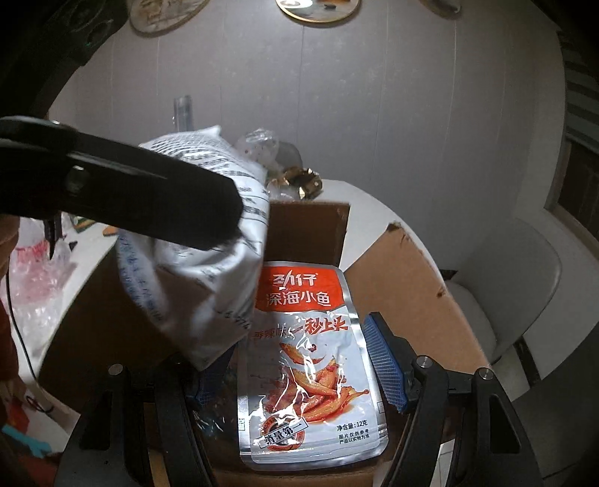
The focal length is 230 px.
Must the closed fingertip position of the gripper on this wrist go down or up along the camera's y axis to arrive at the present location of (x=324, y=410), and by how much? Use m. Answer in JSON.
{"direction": "down", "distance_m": 0.033}

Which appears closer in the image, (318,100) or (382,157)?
(318,100)

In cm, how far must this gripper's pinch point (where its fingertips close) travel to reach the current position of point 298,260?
6.0

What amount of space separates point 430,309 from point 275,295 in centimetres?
8.5

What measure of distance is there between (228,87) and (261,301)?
47.01 inches

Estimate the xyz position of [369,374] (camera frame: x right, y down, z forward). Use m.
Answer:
(0.034, 0.058, 0.098)

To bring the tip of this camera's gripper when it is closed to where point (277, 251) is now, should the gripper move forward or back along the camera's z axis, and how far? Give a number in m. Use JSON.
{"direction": "forward", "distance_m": 0.046}

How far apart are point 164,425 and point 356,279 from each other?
0.15 m

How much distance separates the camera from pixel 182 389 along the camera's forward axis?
0.06 meters

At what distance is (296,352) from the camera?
0.346 ft

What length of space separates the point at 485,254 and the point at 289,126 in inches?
42.42

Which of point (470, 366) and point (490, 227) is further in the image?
point (490, 227)

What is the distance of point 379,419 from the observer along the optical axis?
0.264 ft

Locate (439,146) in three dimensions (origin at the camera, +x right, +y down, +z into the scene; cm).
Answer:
(77.3, -59.8, 99.2)

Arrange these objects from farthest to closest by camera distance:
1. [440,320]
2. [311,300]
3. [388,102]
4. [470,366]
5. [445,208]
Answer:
[445,208] → [388,102] → [311,300] → [440,320] → [470,366]

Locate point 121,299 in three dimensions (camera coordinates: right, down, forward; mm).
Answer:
(-104, 26, 104)

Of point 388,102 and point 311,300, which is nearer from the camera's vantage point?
point 311,300

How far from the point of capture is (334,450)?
72 mm

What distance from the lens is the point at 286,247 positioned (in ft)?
0.56

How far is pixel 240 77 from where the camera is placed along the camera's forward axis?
0.86 m

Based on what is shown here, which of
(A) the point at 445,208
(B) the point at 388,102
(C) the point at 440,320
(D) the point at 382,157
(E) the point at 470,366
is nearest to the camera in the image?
(E) the point at 470,366

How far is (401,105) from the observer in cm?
89.6

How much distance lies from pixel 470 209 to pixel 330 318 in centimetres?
158.9

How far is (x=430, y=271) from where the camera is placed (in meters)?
0.12

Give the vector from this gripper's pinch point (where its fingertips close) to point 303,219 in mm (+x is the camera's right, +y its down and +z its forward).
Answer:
(2, -61, 28)

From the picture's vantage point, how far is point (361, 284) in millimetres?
157

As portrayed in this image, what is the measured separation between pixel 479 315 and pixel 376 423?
925 mm
